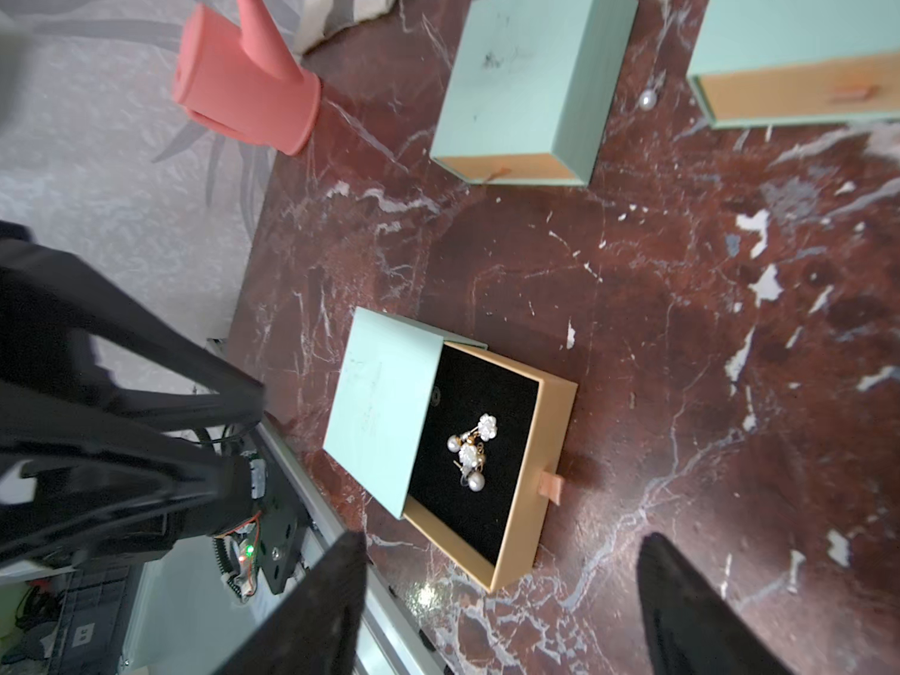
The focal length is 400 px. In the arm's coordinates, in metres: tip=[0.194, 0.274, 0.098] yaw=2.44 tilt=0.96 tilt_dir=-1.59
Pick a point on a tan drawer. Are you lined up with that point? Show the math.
Tan drawer: at (830, 84)
Where the gripper would land if lowered straight down: (653, 497)
Gap right in the image: about 0.074 m
Gap up in the image: about 0.124 m
Image right, in the arm's axes = (cos(yaw), sin(yaw)) = (cos(2.44), sin(2.44)) = (-0.764, 0.645)
Image up, in the arm's axes = (-sin(yaw), cos(yaw)) = (-0.645, -0.764)
Move = gap right * image right + gap up * image up = 0.074 * (-0.764, 0.645) + 0.124 * (-0.645, -0.764) = (-0.137, -0.047) m
New position = tip + move = (0.194, 0.274) + (-0.137, -0.047) = (0.057, 0.227) m
Distance to move = sqrt((-0.137)^2 + (-0.047)^2) = 0.145 m
Lined up (within 0.02 m)? 0.145 >= 0.02, so no
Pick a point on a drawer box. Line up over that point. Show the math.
Drawer box: at (421, 378)
Where the gripper would land if lowered straight down: (653, 497)
Gap right in the image: about -0.105 m
Gap up in the image: about 0.047 m
Image right, in the arm's axes = (cos(yaw), sin(yaw)) = (cos(2.44), sin(2.44)) = (-0.764, 0.645)
Image up, in the arm's axes = (-sin(yaw), cos(yaw)) = (-0.645, -0.764)
Move = gap right * image right + gap up * image up = -0.105 * (-0.764, 0.645) + 0.047 * (-0.645, -0.764) = (0.050, -0.104) m
New position = tip + move = (0.194, 0.274) + (0.050, -0.104) = (0.244, 0.170) m
Distance to move = sqrt(0.050^2 + (-0.104)^2) = 0.115 m
Lined up to begin with (within 0.02 m)? 0.115 >= 0.02, so no
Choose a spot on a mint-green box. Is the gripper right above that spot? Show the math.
Mint-green box: at (540, 52)
Where the gripper would land if lowered straight down: (653, 497)
Gap right in the image: about -0.025 m
Gap up in the image: about 0.188 m
Image right, in the arm's axes = (cos(yaw), sin(yaw)) = (cos(2.44), sin(2.44)) = (-0.764, 0.645)
Image up, in the arm's axes = (-sin(yaw), cos(yaw)) = (-0.645, -0.764)
Move = gap right * image right + gap up * image up = -0.025 * (-0.764, 0.645) + 0.188 * (-0.645, -0.764) = (-0.102, -0.160) m
New position = tip + move = (0.194, 0.274) + (-0.102, -0.160) = (0.092, 0.114) m
Distance to move = sqrt((-0.102)^2 + (-0.160)^2) = 0.190 m
Lined up (within 0.02 m)? 0.190 >= 0.02, so no
